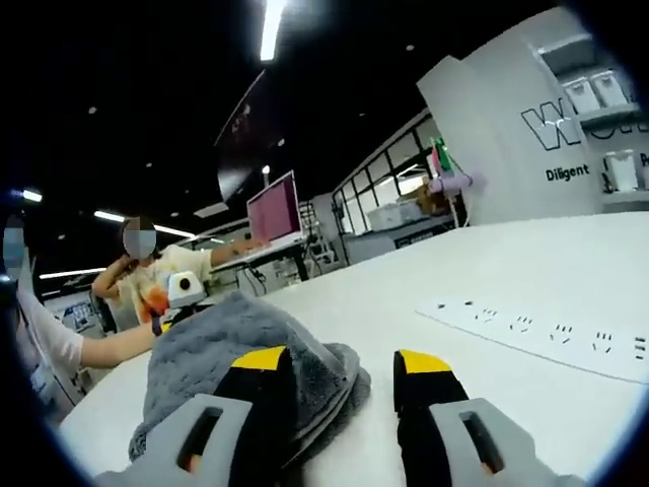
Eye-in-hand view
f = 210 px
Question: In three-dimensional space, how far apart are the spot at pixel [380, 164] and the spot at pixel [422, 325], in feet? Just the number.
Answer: 16.6

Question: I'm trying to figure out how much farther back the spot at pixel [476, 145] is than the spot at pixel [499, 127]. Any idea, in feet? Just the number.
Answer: 1.0

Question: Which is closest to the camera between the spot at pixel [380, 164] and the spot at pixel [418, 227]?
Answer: spot at pixel [418, 227]

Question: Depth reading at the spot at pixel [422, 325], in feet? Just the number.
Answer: 0.7

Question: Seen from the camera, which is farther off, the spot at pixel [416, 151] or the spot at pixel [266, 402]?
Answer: spot at pixel [416, 151]

